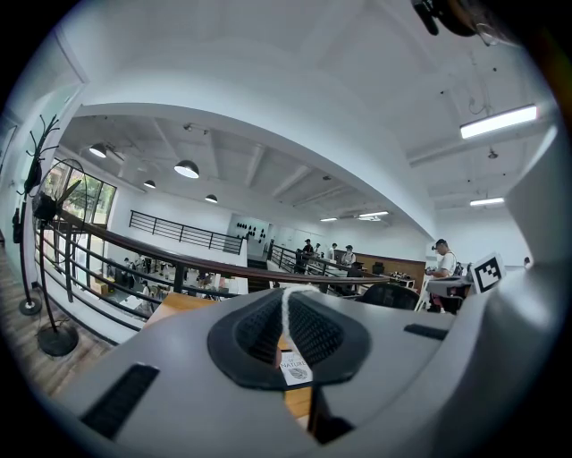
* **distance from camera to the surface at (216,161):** 4.26 metres.
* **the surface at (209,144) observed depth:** 3.24 metres.
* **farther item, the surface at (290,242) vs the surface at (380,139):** The surface at (290,242).
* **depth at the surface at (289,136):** 1.09 metres.
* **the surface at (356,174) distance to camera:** 1.40 metres.
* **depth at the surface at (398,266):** 4.11 metres.
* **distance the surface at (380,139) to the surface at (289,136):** 1.82 metres.
